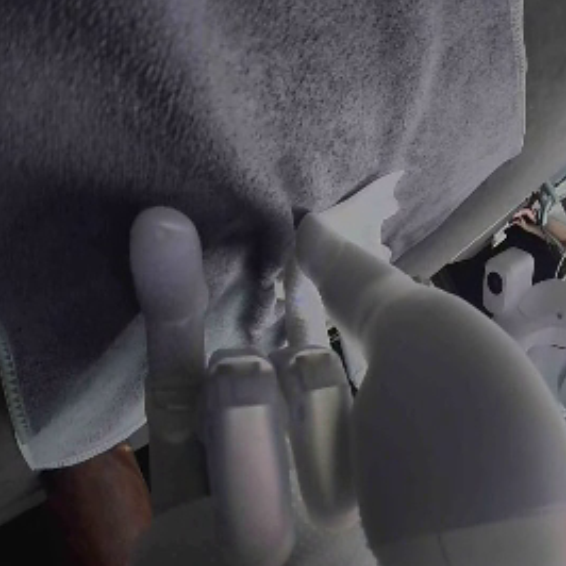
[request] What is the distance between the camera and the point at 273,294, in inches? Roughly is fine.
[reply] 6in.
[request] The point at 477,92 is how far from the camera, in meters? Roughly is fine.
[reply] 0.10m.
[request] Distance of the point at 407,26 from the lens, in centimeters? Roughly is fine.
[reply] 6cm.
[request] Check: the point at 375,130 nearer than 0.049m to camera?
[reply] No.
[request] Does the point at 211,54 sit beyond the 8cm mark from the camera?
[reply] No.
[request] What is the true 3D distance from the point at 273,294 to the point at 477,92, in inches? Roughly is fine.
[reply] 5in.
